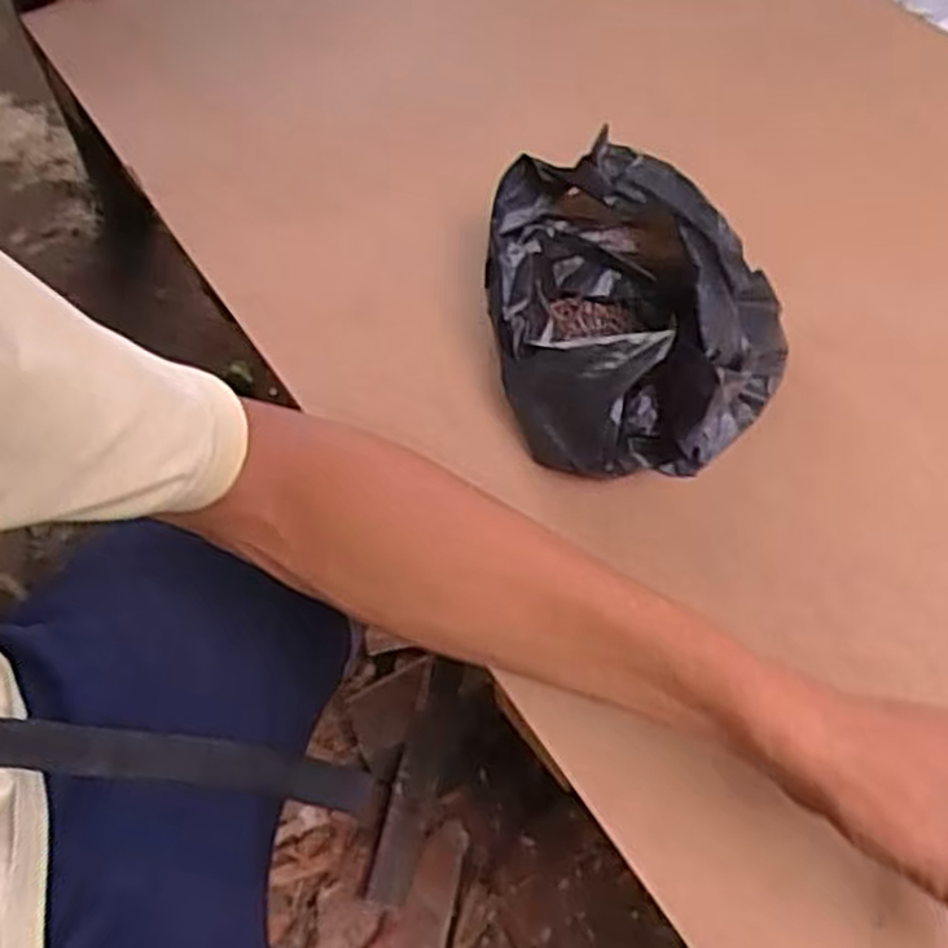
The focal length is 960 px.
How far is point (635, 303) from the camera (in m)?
0.52
